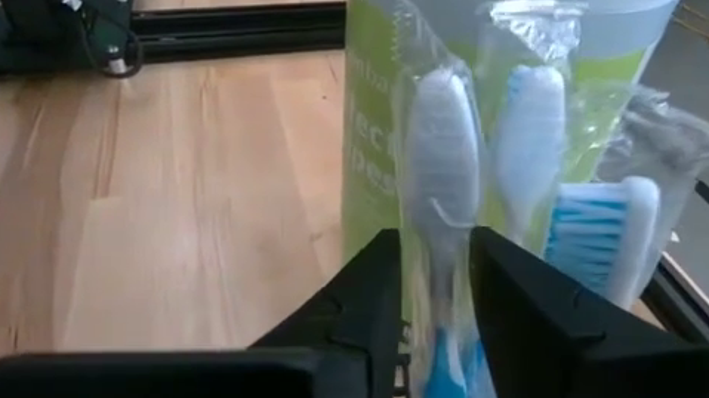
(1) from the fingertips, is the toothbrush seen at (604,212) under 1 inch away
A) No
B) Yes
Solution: A)
